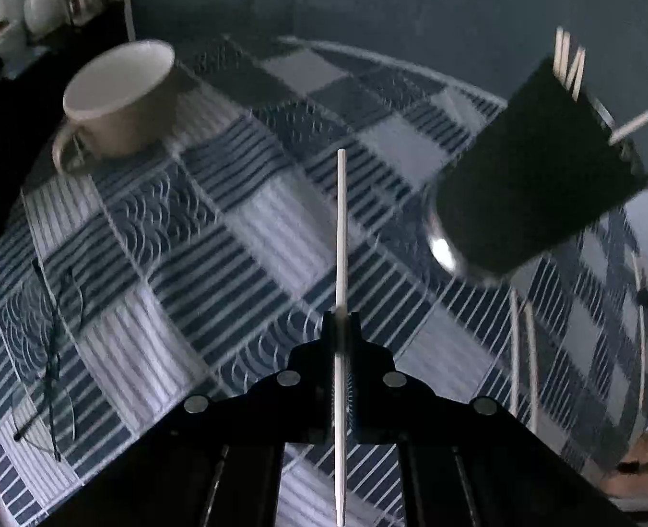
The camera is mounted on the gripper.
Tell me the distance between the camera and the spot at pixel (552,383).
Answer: 8.1 in
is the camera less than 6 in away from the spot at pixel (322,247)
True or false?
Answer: False
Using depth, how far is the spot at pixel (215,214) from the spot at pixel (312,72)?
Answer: 8.3 in
